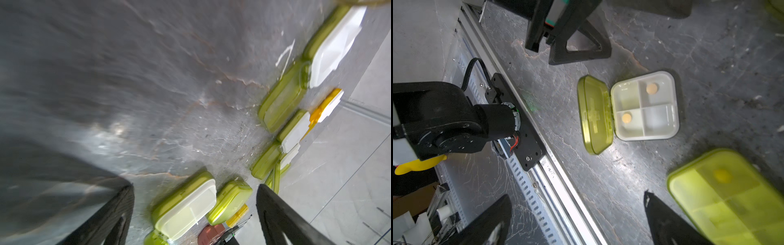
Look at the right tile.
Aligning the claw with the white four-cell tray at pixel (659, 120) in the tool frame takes 9.0 centimeters right and 1.8 centimeters up.
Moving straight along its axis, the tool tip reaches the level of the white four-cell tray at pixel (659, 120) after 8.3 centimeters.
